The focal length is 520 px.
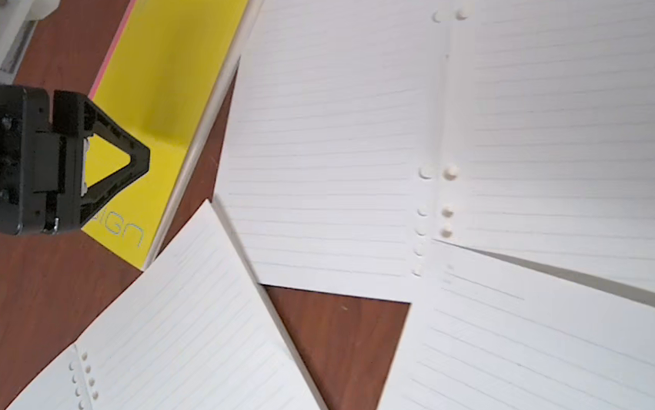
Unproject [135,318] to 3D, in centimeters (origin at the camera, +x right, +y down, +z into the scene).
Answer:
(-13.3, 7.2, 34.6)

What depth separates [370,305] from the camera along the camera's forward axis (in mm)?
275

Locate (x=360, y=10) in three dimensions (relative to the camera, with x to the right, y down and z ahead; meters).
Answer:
(0.019, -0.114, 0.324)

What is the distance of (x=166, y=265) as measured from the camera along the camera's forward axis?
0.343 metres

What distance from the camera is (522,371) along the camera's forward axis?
0.234 metres

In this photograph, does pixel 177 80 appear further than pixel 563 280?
Yes

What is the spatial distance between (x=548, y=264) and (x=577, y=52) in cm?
9.7

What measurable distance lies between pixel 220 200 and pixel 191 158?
0.138 feet

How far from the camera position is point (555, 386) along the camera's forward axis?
0.747 feet

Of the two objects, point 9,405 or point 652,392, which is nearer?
point 652,392

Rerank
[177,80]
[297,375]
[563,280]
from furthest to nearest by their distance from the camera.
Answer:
[177,80] > [297,375] > [563,280]

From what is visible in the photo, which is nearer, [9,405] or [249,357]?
[249,357]

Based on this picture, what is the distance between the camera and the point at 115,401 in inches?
13.24

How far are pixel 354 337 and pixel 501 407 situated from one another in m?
0.076

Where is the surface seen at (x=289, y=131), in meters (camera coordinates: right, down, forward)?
(-0.026, -0.044, 0.326)

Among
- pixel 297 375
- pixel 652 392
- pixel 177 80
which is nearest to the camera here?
pixel 652 392

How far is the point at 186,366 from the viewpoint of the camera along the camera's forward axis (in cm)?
31.7

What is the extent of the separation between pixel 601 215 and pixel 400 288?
0.311ft

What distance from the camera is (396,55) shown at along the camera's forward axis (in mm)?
304

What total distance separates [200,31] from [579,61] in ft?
0.836

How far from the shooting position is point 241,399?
293 millimetres

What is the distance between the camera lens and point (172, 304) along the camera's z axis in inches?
13.12

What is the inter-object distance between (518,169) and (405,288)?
0.251 ft
